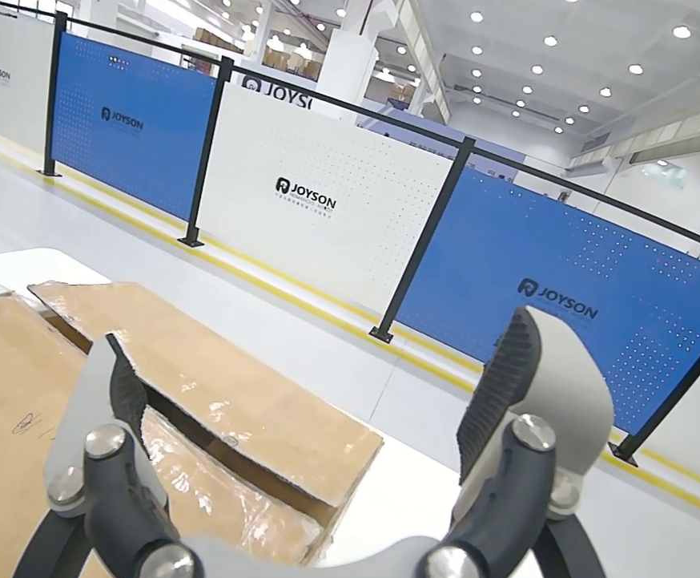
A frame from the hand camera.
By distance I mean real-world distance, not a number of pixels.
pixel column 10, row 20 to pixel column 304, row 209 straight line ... 8.3 feet.
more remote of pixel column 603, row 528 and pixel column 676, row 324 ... Pixel column 676, row 324.
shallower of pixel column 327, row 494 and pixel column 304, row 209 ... Pixel column 327, row 494.
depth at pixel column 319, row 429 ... 1.0 feet.
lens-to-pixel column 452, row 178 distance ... 6.8 feet.
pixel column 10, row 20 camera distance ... 8.1 feet.
